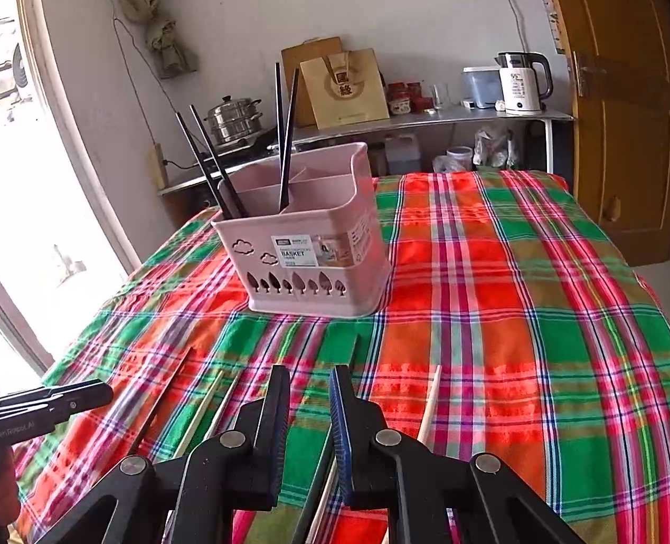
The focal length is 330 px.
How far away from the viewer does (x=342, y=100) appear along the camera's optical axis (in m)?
1.232

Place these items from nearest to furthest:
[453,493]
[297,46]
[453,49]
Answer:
[453,493] → [453,49] → [297,46]

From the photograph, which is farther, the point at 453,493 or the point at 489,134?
the point at 489,134

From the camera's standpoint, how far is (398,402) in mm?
214

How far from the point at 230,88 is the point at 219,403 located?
1.760 metres

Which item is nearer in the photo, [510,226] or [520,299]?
[520,299]

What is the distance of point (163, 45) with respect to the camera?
1270mm

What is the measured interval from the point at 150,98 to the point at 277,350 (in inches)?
65.14

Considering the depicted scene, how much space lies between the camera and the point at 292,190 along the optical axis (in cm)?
30.4

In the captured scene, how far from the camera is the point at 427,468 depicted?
65mm

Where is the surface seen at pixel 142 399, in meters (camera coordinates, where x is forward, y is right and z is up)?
(0.263, -0.190, -0.125)

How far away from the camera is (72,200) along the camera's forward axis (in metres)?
1.146

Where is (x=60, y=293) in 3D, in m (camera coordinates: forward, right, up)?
(2.611, -2.972, -0.180)

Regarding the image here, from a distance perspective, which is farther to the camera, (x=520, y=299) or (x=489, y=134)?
(x=489, y=134)

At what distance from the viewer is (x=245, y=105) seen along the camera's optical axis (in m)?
1.319

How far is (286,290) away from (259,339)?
5.5 centimetres

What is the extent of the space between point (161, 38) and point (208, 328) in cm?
178.8

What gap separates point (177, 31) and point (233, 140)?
35.02 inches

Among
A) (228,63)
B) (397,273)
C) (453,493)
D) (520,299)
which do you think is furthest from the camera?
(228,63)

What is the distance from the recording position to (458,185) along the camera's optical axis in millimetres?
513

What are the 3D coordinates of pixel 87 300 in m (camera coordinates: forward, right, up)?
(2.103, -2.028, -0.202)

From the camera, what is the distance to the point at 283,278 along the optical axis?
0.312 metres

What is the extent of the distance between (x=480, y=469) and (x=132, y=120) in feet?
5.631
